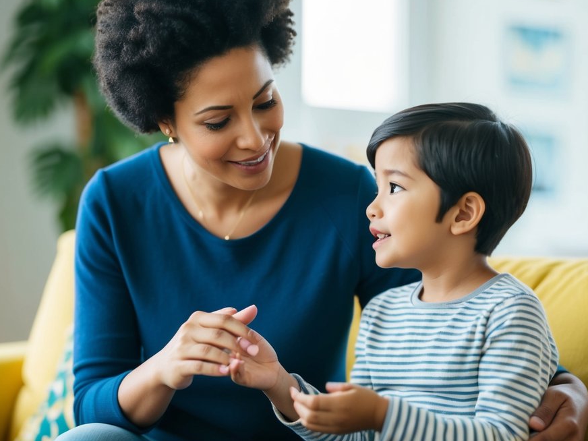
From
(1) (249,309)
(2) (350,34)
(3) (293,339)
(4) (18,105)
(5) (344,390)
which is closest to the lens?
(5) (344,390)

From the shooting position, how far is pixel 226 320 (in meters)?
1.18

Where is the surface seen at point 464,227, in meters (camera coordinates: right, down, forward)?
(0.25, 0.01, 1.25)

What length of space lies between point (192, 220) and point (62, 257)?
2.50 feet

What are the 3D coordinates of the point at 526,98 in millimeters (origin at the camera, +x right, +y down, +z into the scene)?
(1188, -624, 4271)

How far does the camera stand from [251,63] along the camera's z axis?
1.38 meters

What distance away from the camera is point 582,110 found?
4.43m

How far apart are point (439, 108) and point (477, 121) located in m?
0.06

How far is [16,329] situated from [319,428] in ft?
9.55

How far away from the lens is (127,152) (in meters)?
3.22

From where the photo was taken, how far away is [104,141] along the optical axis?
323cm

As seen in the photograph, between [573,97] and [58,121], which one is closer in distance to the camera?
[58,121]

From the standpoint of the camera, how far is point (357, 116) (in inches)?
155

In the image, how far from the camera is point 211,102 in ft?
4.47

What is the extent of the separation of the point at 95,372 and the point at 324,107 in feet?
8.45

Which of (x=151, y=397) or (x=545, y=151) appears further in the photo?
(x=545, y=151)

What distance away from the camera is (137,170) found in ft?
5.23

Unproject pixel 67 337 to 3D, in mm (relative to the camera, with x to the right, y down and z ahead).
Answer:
(-512, 265, 1912)

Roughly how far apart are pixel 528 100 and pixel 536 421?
339cm

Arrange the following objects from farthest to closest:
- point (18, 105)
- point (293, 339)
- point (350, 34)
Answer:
point (350, 34), point (18, 105), point (293, 339)

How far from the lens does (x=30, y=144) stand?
3576 millimetres

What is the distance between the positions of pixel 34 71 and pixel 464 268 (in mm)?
2451
